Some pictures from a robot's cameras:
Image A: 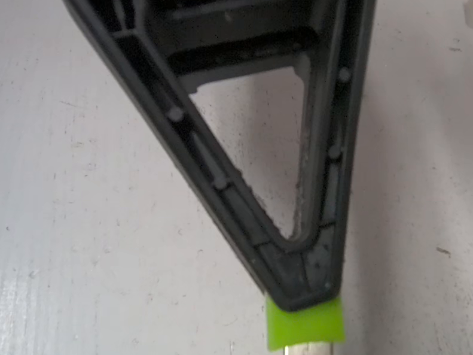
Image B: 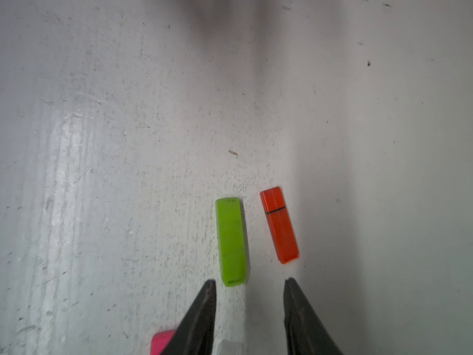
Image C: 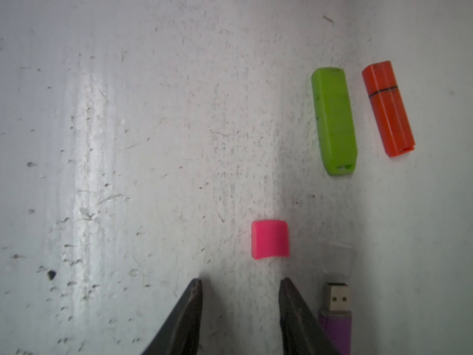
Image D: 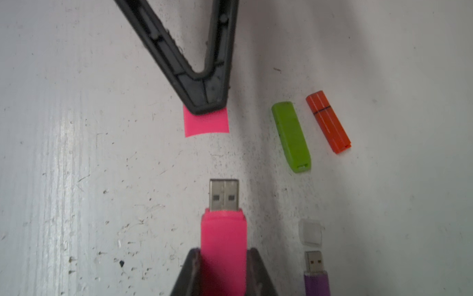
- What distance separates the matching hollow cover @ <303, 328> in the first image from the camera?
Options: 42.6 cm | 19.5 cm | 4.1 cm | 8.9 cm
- 8.9 cm
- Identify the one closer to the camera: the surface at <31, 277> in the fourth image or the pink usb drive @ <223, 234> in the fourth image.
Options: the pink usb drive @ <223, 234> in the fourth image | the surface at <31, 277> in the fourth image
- the pink usb drive @ <223, 234> in the fourth image
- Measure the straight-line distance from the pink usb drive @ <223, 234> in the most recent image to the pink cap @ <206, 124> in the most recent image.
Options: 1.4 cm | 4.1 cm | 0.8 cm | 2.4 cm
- 4.1 cm
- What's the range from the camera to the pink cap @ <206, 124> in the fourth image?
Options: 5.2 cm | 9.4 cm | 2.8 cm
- 9.4 cm
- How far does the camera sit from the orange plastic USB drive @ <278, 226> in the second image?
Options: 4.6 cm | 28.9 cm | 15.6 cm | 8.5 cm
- 15.6 cm
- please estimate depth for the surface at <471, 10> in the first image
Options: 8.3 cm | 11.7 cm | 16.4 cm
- 11.7 cm
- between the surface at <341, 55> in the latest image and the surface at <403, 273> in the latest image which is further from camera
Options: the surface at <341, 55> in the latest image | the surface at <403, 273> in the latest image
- the surface at <341, 55> in the latest image
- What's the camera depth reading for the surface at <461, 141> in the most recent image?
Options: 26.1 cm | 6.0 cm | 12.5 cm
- 26.1 cm
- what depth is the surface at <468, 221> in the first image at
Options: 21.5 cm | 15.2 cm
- 21.5 cm
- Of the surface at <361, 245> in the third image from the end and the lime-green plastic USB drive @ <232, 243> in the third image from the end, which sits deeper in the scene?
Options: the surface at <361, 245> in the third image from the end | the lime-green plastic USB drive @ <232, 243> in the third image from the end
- the surface at <361, 245> in the third image from the end
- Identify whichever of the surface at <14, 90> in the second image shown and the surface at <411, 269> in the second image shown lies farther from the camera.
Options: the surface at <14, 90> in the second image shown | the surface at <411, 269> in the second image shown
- the surface at <411, 269> in the second image shown
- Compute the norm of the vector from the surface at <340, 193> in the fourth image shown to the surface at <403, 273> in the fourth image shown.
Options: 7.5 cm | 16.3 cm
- 7.5 cm
